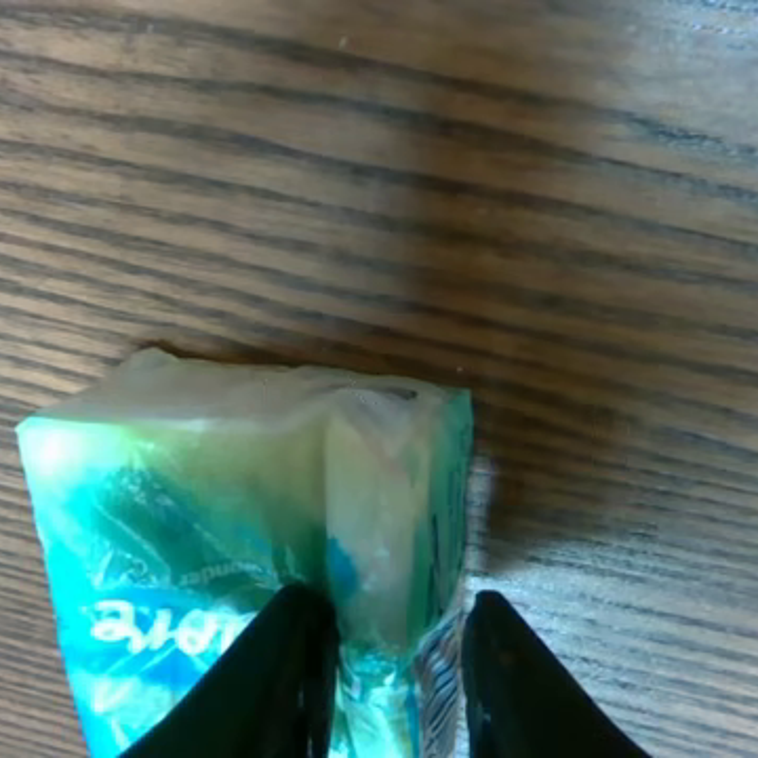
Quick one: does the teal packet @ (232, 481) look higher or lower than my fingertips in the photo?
Higher

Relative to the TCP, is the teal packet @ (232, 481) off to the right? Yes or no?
No

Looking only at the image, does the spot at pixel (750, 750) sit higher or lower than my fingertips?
Lower

